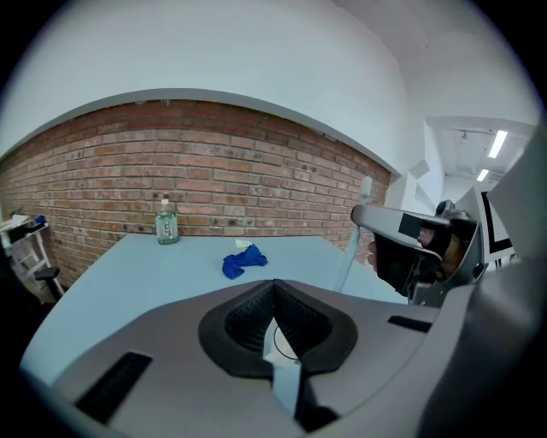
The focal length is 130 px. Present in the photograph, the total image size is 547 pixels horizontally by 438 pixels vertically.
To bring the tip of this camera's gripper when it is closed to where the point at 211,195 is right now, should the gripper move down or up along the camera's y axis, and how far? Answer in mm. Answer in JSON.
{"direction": "up", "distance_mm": 170}

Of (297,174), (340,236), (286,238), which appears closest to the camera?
(297,174)

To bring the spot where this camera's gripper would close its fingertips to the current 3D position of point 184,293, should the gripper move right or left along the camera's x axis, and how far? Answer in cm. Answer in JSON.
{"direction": "left", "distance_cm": 27.0}

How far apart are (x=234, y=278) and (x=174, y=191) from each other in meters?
0.511

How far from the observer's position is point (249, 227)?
73.8 cm

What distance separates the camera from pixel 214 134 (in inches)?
20.95

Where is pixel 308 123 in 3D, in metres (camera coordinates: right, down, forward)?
(0.188, -0.506, 0.589)

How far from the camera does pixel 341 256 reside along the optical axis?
2.206 feet

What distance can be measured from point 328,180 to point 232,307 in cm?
92.4

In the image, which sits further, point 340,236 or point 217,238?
point 340,236

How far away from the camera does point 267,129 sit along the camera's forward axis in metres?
0.604

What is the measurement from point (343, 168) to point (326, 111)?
0.434 meters

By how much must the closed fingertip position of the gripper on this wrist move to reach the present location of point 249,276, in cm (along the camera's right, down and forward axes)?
(-9.0, 15.6, 32.7)

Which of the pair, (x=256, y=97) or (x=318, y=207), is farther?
(x=318, y=207)

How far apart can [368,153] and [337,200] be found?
17.12 inches

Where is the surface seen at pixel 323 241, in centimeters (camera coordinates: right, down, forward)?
(34.7, 16.0, 84.5)

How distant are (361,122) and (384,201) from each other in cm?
98.0

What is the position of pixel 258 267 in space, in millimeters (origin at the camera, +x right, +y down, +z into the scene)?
(-57, 195, 494)

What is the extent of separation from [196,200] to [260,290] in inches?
25.66

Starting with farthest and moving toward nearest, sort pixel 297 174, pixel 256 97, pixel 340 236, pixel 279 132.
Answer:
1. pixel 340 236
2. pixel 297 174
3. pixel 279 132
4. pixel 256 97

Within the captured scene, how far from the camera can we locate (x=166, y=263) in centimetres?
40.3

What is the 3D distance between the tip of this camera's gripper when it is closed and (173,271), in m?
0.468

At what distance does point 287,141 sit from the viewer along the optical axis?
66.0 centimetres

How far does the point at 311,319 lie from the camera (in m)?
0.064

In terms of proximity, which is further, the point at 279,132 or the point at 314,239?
the point at 314,239

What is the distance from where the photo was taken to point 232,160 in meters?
0.600

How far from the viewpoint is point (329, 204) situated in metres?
0.896
